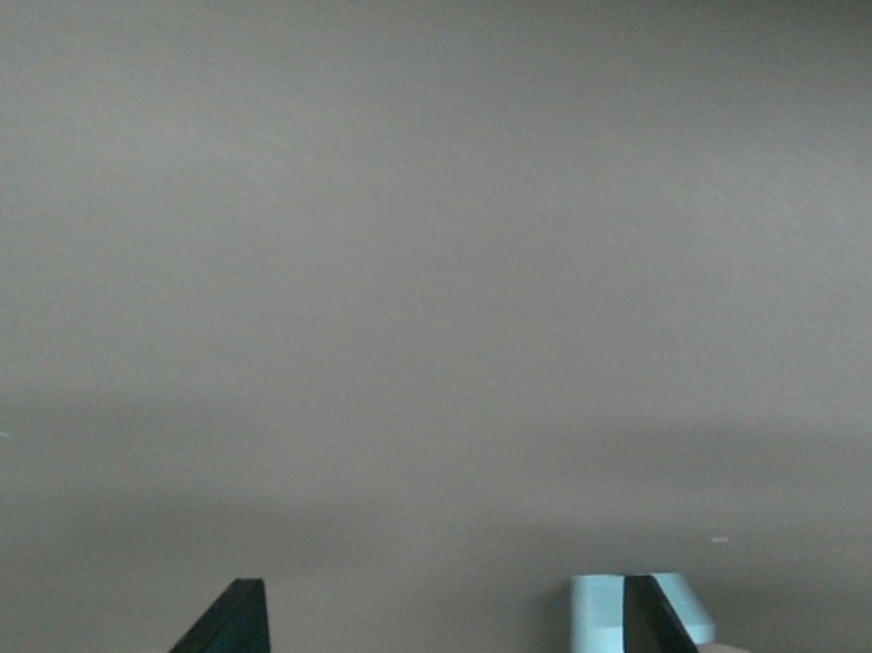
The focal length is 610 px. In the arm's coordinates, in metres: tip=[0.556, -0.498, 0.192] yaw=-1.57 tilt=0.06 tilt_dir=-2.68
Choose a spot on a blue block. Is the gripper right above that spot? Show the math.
Blue block: pixel (606, 650)
Going straight down, the gripper lands at: (459, 446)
Gap right in the image ~ 0.077 m
Gap up in the image ~ -0.105 m
Image right, in the arm's axes = (cos(yaw), sin(yaw)) = (cos(-1.57), sin(-1.57)) = (0.001, -1.000)
Image up, in the arm's axes = (-sin(yaw), cos(yaw)) = (1.000, 0.001)
Move = gap right * image right + gap up * image up = 0.077 * (0.001, -1.000) + (-0.105) * (1.000, 0.001) = (-0.105, -0.077) m
Target = tip + move = (0.556, -0.498) + (-0.105, -0.077) = (0.451, -0.575) m
Length of the move = sqrt((-0.105)**2 + (-0.077)**2) = 0.130 m
Lined up (within 0.02 m)? 0.130 >= 0.02, so no
